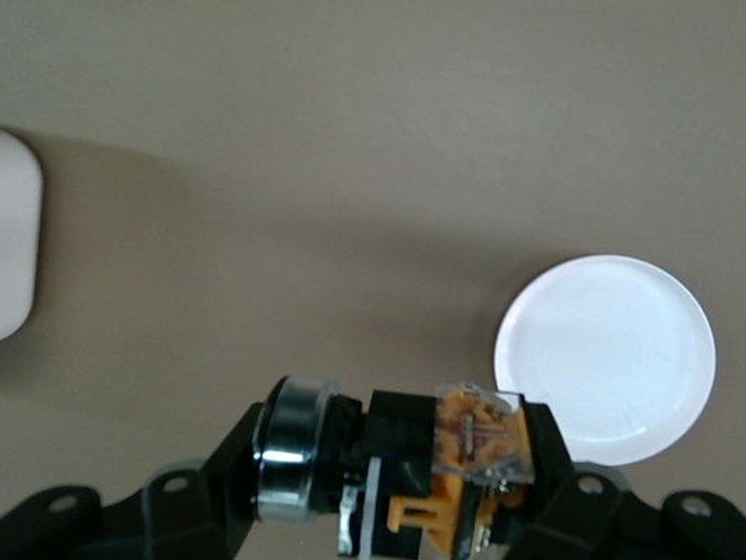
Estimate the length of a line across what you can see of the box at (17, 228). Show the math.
True size: about 17.5 cm
Edges: (17, 138), (17, 330)
Apparent size = 330 - 138 = 192 px
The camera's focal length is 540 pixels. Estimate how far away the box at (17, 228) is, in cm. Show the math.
Depth = focal length * true size / apparent size = 540 * 17.5 / 192 = 49.2 cm
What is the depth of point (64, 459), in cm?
52.4
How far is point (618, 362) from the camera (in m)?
0.475
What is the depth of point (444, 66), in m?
0.461
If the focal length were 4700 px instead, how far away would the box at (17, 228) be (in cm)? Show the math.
Depth = focal length * true size / apparent size = 4700 * 17.5 / 192 = 428.4 cm
